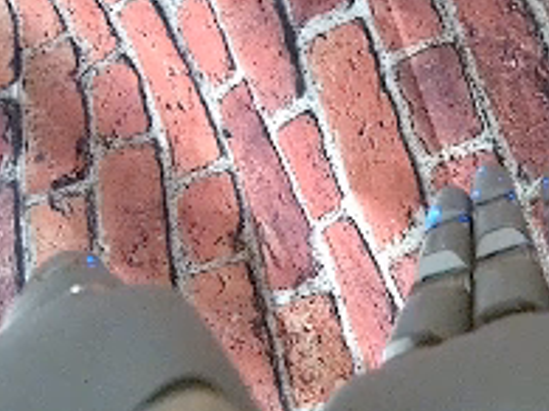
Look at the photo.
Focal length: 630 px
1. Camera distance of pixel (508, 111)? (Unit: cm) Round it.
49 centimeters
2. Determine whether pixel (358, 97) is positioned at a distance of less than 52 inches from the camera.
yes
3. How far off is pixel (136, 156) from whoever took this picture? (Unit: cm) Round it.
69 centimeters
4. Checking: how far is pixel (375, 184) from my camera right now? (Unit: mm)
525 millimeters
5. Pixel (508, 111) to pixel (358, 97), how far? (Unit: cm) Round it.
13 centimeters
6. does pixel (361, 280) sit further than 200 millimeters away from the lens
yes
